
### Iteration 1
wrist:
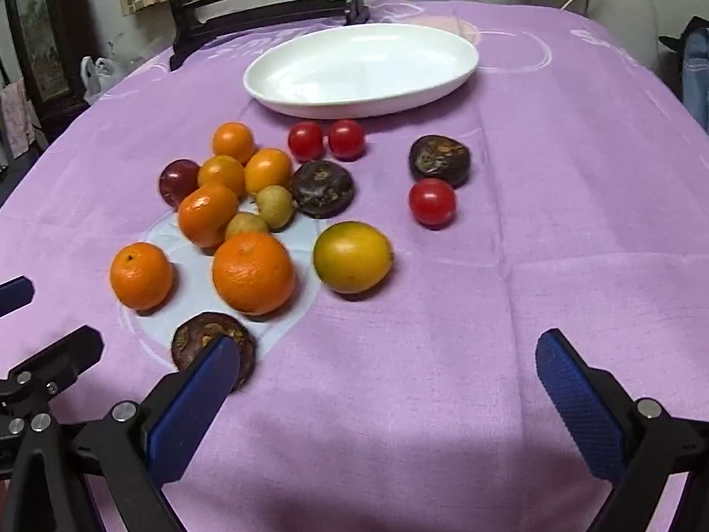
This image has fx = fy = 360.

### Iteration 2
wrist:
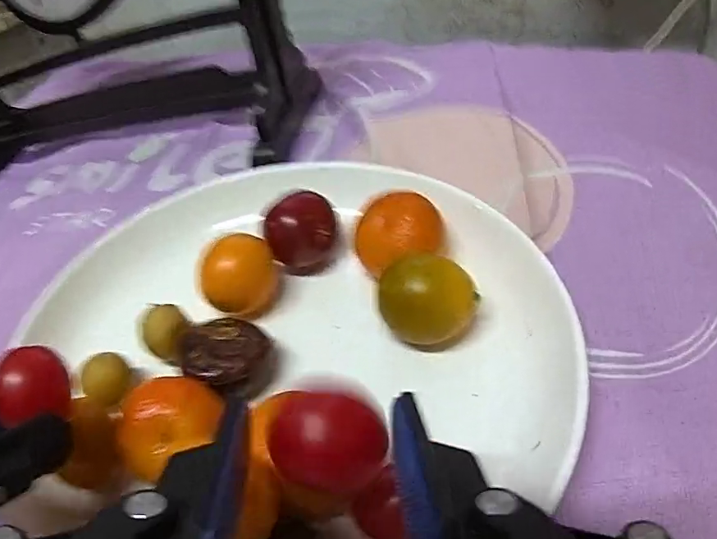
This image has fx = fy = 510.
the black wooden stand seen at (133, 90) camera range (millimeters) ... 385
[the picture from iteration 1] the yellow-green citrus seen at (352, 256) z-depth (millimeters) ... 174
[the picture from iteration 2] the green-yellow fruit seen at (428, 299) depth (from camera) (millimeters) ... 195
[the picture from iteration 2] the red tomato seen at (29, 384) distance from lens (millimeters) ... 131
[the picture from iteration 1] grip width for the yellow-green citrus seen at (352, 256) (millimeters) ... 40
